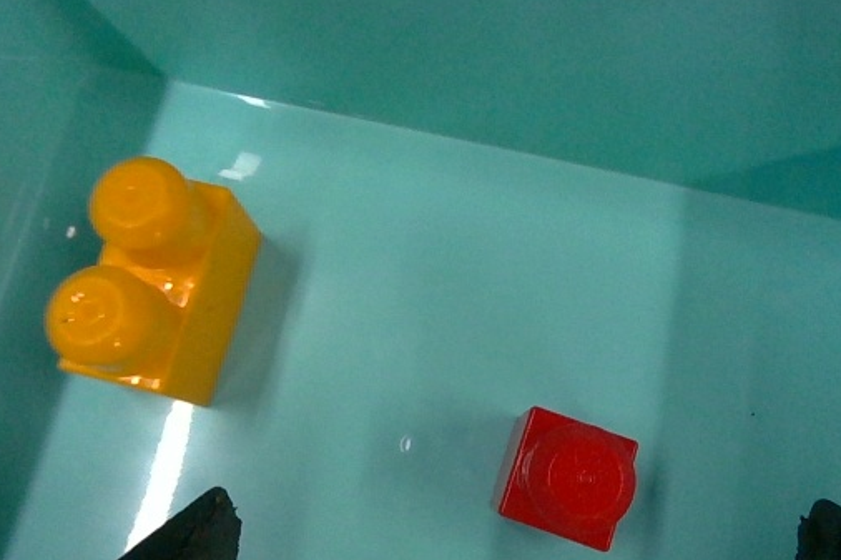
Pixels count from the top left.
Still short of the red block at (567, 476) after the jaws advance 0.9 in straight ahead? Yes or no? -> Yes
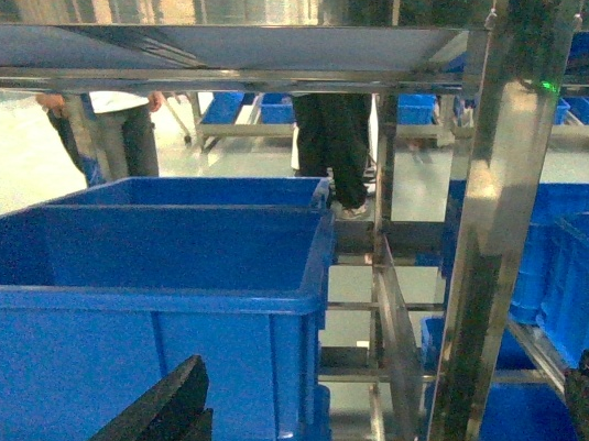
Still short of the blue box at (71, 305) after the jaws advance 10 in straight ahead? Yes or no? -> No
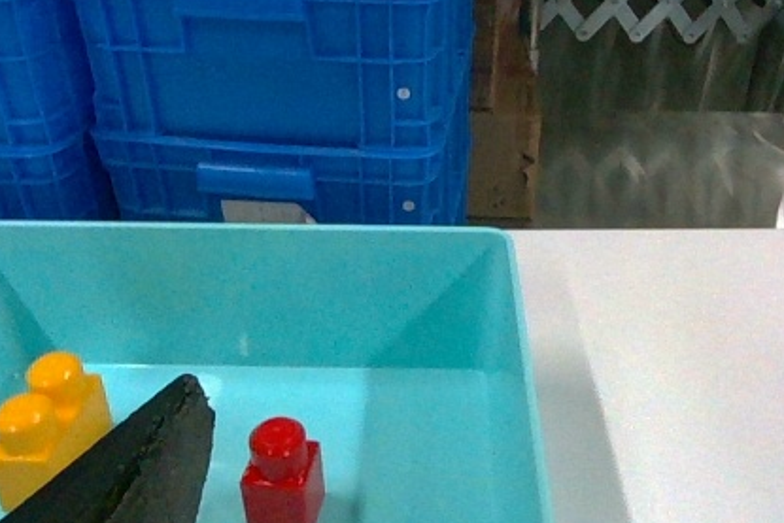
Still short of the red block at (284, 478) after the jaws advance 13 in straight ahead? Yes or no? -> No
